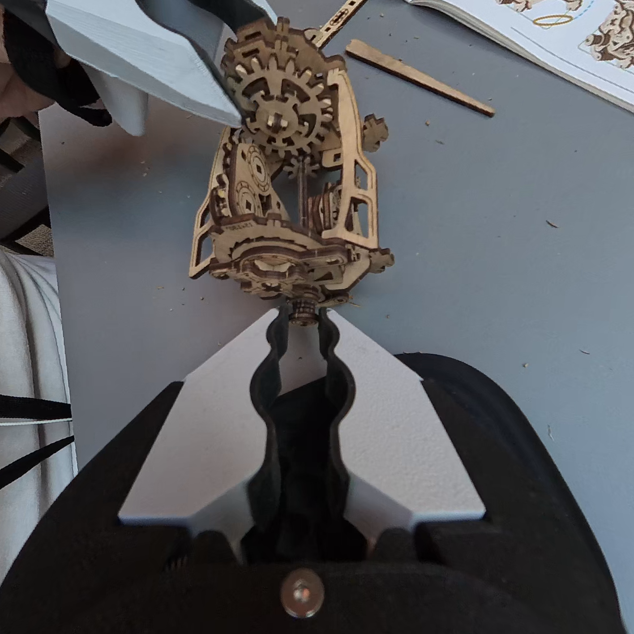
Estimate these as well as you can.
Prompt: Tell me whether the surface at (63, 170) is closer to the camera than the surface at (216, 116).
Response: no

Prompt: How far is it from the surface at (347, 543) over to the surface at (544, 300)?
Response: around 12.1 cm

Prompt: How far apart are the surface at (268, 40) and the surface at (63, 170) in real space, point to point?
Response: around 25.3 cm

